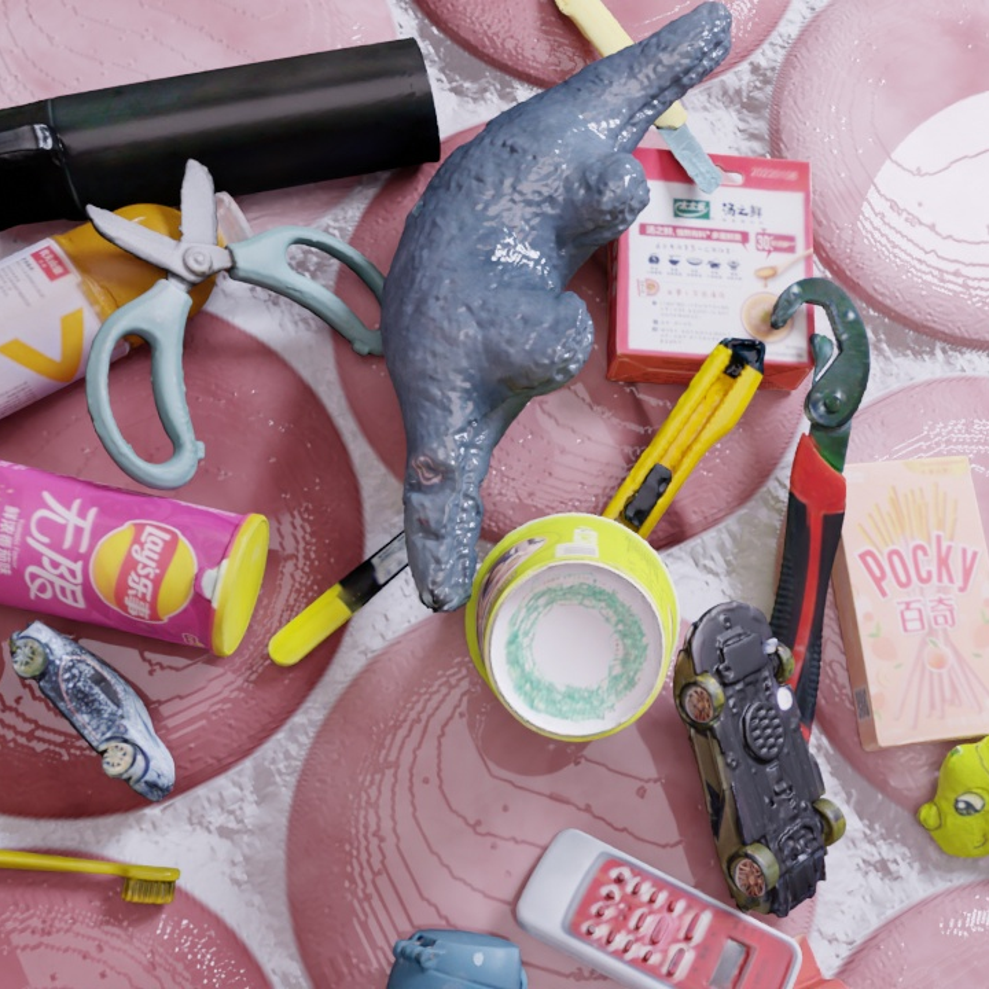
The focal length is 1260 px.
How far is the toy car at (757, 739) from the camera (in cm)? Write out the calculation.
Edge pixels: (711, 607), (801, 903)
Physical span ≈ 15.4 cm
Span in the image = sqrt((801 - 711)^2 + (903 - 607)^2) = 309 px
Depth = focal length * physical span / span in the image = 1260 * 15.4 / 309 = 62.8 cm
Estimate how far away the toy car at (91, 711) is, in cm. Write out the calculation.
Edge pixels: (26, 627), (172, 790)
Physical span ≈ 10.4 cm
Span in the image = sqrt((172 - 26)^2 + (790 - 627)^2) = 219 px
Depth = focal length * physical span / span in the image = 1260 * 10.4 / 219 = 59.8 cm
